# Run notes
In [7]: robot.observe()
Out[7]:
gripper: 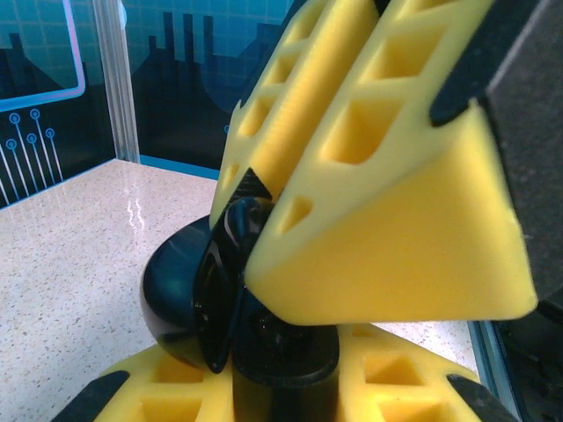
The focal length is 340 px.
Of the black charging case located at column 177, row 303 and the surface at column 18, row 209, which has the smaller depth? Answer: The black charging case located at column 177, row 303.
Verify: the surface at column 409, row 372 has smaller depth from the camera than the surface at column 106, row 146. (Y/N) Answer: Y.
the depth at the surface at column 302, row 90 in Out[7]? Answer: 0.07 m.
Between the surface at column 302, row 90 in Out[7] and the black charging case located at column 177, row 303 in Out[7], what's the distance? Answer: 0.05 m.
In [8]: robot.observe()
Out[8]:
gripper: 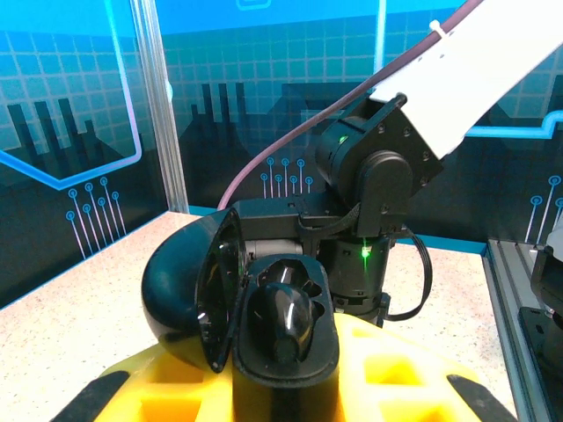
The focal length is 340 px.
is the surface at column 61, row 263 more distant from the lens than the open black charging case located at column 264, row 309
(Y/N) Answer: Y.
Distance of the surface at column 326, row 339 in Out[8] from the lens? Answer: 0.06 m.
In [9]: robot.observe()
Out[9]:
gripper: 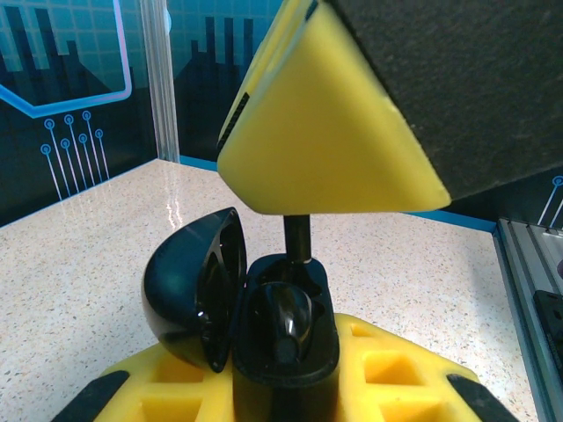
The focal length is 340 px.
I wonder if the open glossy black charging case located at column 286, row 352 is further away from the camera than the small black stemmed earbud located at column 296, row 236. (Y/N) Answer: N.
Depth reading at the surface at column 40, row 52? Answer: 0.54 m.
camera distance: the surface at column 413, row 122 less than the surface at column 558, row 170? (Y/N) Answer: Y.
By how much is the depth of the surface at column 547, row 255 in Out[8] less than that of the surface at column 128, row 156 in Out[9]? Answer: 0.42 m.
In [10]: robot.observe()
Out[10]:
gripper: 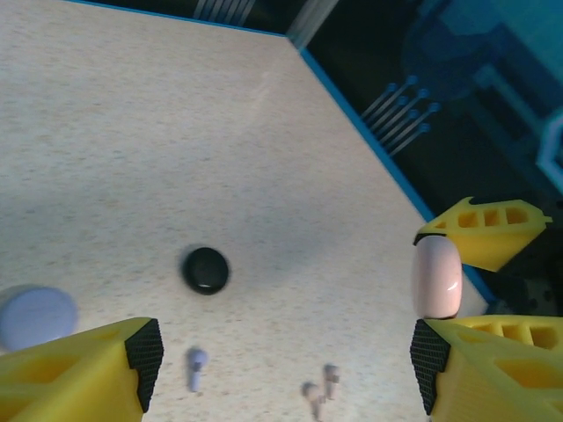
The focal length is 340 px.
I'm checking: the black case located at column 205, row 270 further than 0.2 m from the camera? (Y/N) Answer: Y.
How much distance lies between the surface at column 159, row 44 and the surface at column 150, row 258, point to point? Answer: 0.36 m.
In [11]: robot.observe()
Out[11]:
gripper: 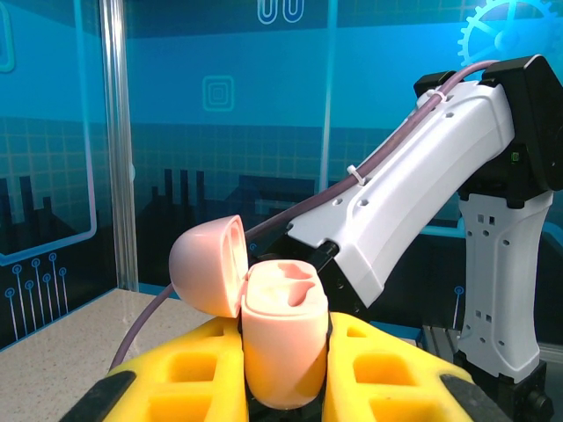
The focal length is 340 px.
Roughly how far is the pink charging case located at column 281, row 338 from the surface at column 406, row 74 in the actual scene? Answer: 0.68 m.
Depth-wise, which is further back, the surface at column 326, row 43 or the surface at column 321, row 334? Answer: The surface at column 326, row 43.
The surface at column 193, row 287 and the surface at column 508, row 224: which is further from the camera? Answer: The surface at column 508, row 224.
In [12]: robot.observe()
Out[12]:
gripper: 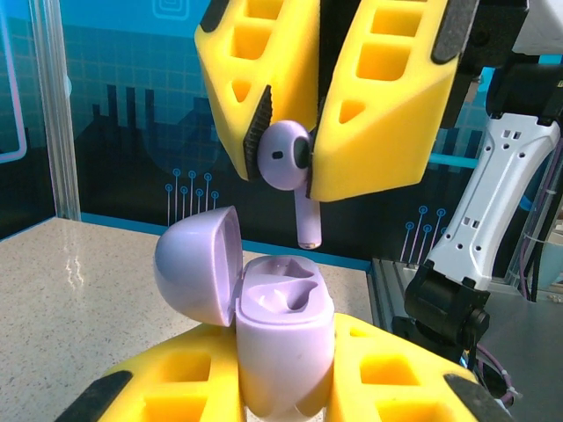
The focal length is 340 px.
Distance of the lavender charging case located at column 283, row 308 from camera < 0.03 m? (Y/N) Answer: N.
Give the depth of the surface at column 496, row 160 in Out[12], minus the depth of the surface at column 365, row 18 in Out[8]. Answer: -0.23 m.
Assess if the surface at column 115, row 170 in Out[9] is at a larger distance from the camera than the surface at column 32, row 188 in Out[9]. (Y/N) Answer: Y.
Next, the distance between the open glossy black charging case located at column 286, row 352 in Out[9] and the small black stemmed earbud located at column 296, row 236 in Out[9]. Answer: 0.03 m.
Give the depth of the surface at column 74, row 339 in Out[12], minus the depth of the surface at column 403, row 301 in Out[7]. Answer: 0.39 m.
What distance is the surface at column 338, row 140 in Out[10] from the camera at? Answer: 0.66 m.
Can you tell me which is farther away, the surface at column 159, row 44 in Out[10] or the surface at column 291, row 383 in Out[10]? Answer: The surface at column 159, row 44 in Out[10].
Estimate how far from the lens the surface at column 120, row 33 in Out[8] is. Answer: 0.71 m.
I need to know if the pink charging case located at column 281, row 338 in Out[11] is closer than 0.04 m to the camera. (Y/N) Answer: N.
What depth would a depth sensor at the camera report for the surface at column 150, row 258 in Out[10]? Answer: 0.33 m.
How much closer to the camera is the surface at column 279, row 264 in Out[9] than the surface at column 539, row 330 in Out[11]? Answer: 0.58 m.
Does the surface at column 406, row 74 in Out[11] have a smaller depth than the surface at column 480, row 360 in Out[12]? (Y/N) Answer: N.
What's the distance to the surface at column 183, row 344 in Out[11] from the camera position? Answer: 0.07 m.
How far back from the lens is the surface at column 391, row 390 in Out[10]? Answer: 0.40 m.
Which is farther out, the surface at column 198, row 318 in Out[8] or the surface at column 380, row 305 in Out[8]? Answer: The surface at column 380, row 305 in Out[8].
